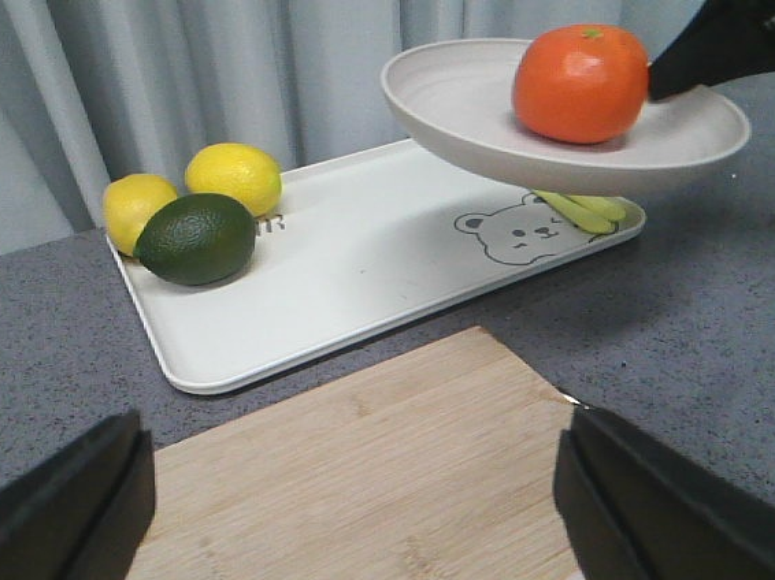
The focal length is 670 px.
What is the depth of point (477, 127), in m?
0.41
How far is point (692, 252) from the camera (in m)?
0.50
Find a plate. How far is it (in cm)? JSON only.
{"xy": [448, 88], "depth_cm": 45.6}
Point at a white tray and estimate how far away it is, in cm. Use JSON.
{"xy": [386, 235], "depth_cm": 54.8}
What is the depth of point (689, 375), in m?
0.39
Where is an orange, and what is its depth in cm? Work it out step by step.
Pixel: (581, 81)
Edges: (514, 84), (648, 84)
Span in the image = 648 - 514 = 134 px
Physical span ~ 6.9 cm
Distance = focal length * physical span / span in the image = 670 * 6.9 / 134 = 34.5 cm
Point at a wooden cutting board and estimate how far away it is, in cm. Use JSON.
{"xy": [371, 516], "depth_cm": 30.6}
